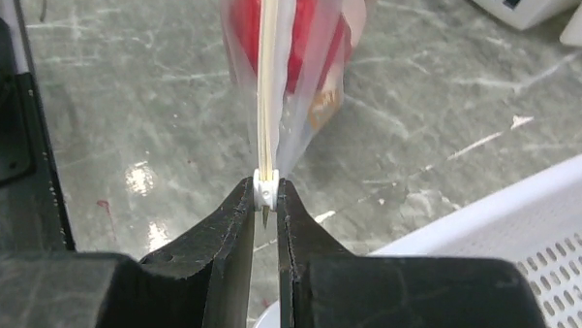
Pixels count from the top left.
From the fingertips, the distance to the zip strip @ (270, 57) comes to 0.05 meters.
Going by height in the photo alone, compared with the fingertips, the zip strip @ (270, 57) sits higher.
